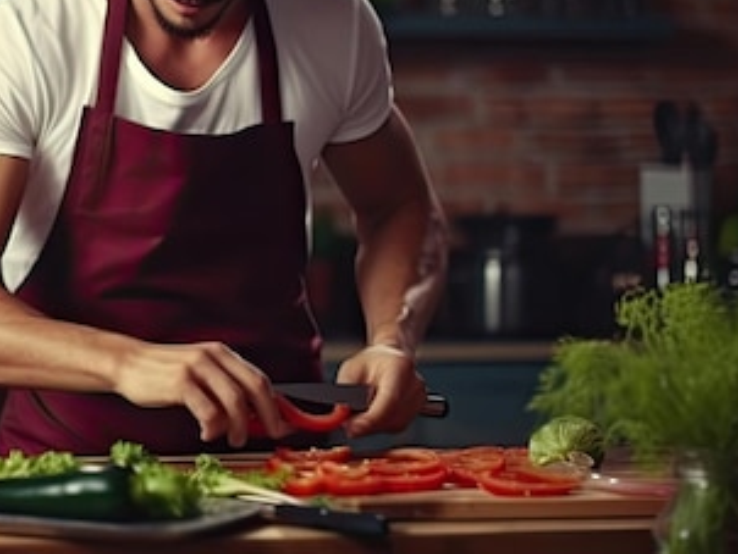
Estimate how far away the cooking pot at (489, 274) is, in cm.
507.4
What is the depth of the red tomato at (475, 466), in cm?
248.0
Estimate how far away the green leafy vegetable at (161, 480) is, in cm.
215.6
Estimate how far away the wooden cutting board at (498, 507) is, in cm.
228.9
